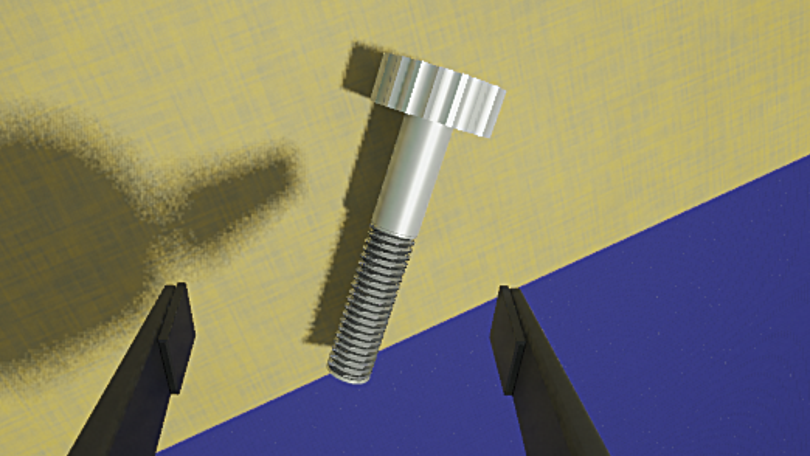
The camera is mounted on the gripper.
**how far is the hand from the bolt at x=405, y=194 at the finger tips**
About 9.1 cm

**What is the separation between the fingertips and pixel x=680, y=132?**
About 22.9 cm

